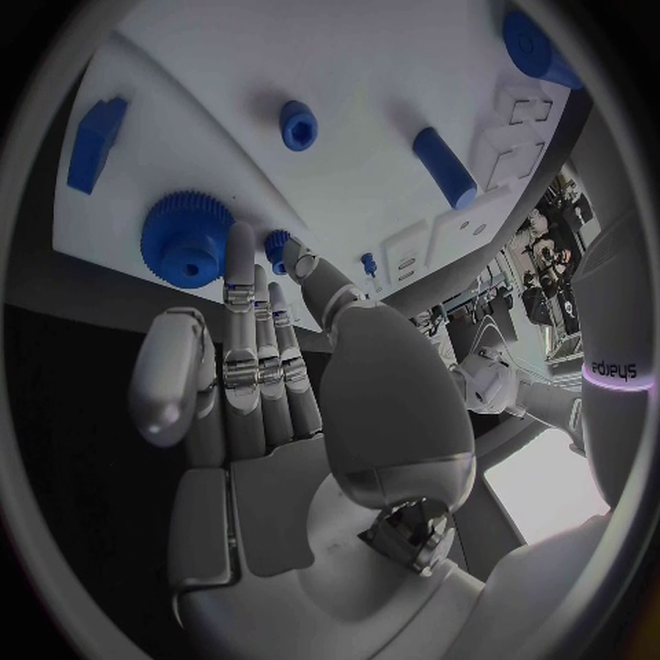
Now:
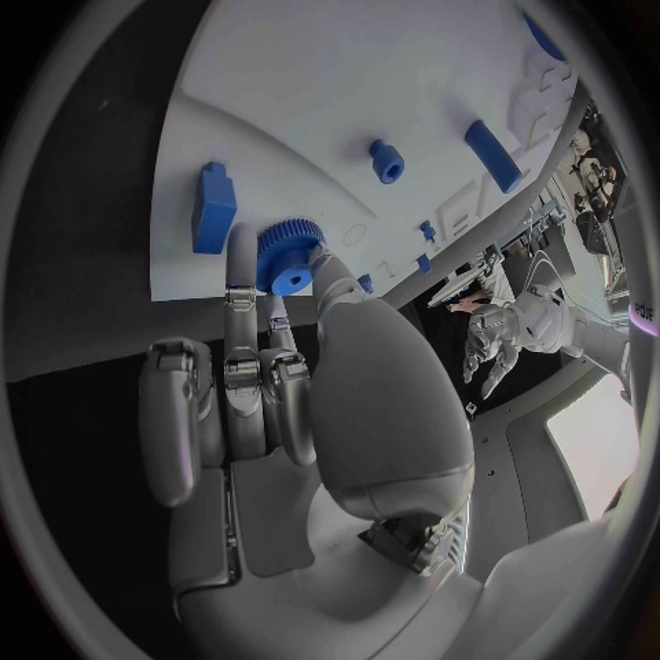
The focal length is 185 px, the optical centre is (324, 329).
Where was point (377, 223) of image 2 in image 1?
[304, 233]
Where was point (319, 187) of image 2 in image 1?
[228, 158]
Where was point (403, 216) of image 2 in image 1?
[338, 235]
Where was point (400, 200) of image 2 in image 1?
[332, 208]
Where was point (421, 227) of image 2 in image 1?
[362, 259]
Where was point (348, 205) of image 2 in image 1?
[266, 195]
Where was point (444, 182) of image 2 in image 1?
[390, 205]
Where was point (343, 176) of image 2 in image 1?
[251, 144]
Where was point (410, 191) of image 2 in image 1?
[345, 200]
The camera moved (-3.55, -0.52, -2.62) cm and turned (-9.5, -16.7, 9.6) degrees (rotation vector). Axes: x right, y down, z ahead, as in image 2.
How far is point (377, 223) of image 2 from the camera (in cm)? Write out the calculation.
In image 1: (304, 233)
Lens distortion: too large to triangulate
Depth by eye ≈ 15.0 cm
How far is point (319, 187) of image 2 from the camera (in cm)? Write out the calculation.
In image 1: (228, 158)
Lens distortion: too large to triangulate
Depth by eye ≈ 9.6 cm
